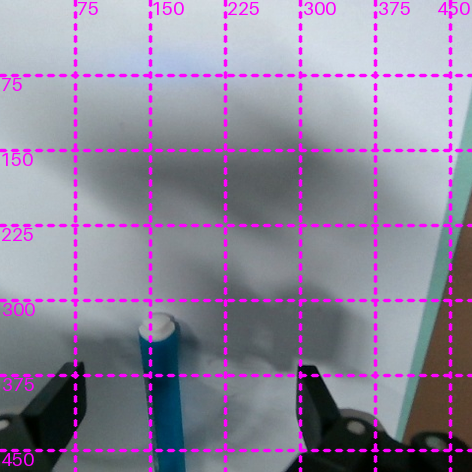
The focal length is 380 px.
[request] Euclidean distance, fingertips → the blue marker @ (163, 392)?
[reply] 1.5 centimeters
